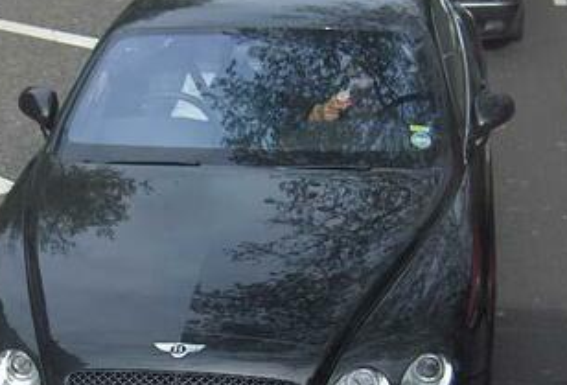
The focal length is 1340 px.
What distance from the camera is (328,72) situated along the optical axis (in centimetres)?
570

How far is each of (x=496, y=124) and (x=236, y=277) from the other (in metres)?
1.70

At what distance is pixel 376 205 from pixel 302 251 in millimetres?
425

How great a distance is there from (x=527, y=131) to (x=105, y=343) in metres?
5.55

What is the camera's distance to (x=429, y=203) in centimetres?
502

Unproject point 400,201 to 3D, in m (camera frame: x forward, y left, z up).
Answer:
(5.01, -0.43, -0.03)

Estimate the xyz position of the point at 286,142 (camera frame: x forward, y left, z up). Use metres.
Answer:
(5.39, -0.01, 0.20)

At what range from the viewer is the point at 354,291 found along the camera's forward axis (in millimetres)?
4461

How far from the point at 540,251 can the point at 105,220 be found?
307cm

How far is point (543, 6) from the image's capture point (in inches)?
501

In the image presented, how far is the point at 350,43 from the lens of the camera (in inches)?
230

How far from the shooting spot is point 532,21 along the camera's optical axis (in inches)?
480

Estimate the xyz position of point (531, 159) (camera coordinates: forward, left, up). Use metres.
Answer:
(8.72, -1.60, 0.21)

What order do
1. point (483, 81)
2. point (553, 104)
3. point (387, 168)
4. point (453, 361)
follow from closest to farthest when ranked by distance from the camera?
point (453, 361) → point (387, 168) → point (483, 81) → point (553, 104)

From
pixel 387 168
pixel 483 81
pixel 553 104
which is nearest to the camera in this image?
pixel 387 168

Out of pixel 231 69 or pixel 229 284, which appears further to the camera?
pixel 231 69

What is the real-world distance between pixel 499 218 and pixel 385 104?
2329mm

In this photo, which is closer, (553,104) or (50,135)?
(50,135)

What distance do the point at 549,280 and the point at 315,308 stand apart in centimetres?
280

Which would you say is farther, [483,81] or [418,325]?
[483,81]

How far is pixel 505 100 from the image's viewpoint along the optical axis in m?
5.93

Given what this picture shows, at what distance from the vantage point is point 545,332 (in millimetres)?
6327

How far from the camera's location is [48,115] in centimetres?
599
